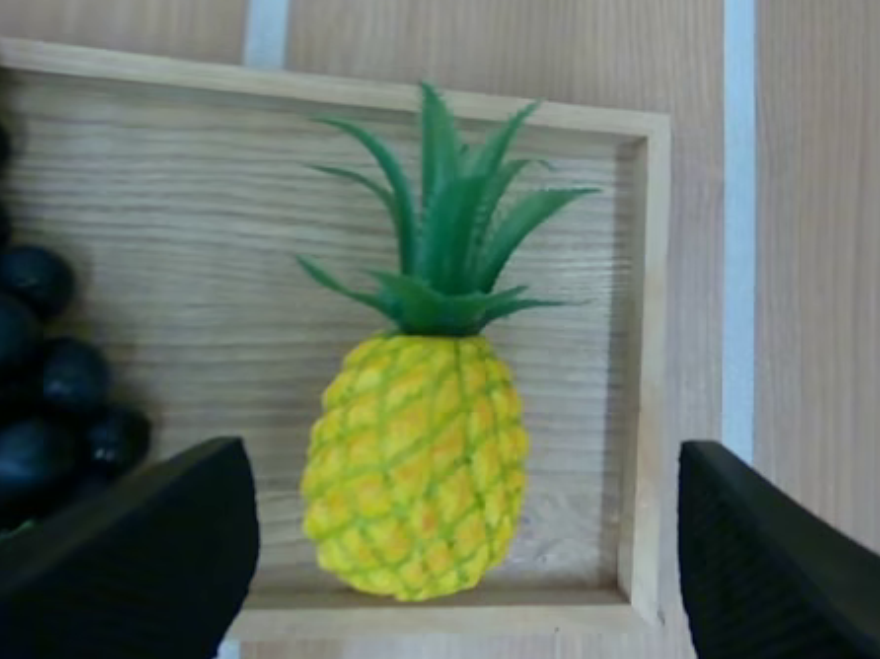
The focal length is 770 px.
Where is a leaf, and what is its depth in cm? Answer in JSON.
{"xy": [533, 210], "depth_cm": 20.2}
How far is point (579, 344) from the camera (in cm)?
25.0
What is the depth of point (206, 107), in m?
0.233
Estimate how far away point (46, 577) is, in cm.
7.1
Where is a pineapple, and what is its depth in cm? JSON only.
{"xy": [415, 476], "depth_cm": 17.8}
